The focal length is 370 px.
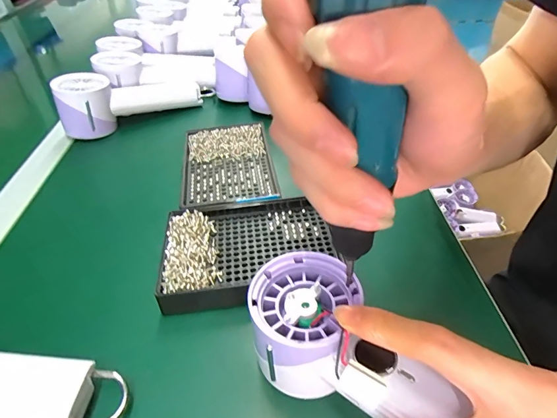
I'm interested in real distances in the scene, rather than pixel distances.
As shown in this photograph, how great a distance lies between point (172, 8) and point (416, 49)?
0.711 meters

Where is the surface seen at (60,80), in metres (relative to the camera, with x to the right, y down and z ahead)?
(-0.251, -0.148, 0.432)

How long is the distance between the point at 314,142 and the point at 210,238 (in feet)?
0.628

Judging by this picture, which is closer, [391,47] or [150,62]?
[391,47]

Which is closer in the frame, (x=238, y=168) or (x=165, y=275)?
(x=165, y=275)

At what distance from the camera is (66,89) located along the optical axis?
16.42 inches

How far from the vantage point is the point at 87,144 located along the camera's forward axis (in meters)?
0.446

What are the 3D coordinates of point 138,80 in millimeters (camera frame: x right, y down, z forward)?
(-185, -168, 492)

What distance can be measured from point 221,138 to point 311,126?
0.292 m

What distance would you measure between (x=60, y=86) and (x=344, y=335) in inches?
16.54

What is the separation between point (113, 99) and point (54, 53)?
1039 millimetres

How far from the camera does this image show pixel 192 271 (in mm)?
264

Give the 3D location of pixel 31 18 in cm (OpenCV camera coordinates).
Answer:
(-72.1, -55.4, 109.1)

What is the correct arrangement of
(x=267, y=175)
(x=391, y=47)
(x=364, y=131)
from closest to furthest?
1. (x=391, y=47)
2. (x=364, y=131)
3. (x=267, y=175)

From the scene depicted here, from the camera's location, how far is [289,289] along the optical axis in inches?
8.64

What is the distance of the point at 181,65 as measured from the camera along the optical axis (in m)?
0.546

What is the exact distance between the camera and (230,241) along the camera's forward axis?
29.8 cm

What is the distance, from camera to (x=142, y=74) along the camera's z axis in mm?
494

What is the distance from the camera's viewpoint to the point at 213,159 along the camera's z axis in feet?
1.268

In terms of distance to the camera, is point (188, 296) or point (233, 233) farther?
point (233, 233)

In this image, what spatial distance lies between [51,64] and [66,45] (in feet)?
0.314

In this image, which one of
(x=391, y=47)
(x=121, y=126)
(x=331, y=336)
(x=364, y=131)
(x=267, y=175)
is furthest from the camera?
(x=121, y=126)

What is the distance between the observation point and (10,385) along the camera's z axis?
20.9cm
